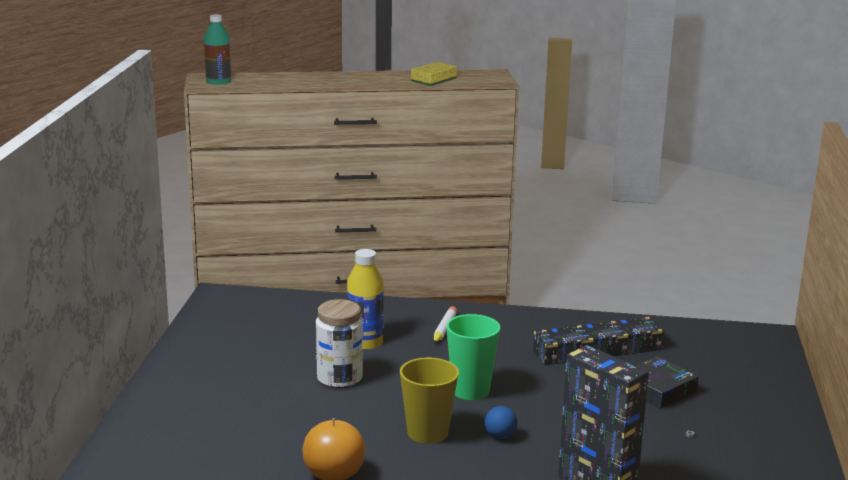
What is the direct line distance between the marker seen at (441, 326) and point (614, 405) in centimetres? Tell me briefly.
Roughly 50 cm in a straight line.
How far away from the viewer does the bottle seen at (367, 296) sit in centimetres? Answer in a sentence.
The bottle seen at (367, 296) sits about 186 cm away.
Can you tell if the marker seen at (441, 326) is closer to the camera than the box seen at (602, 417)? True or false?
false
